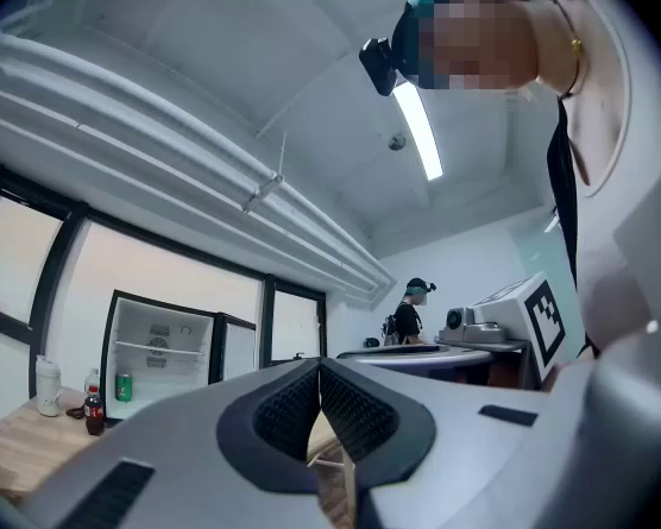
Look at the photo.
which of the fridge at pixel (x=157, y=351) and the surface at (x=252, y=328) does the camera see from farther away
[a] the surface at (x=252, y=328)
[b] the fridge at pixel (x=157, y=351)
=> a
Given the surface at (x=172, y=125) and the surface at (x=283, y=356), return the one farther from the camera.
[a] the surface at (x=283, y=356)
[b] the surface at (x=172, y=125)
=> a
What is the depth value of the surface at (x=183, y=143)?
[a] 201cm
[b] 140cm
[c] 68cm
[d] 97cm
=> c
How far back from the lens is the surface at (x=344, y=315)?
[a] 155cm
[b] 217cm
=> b
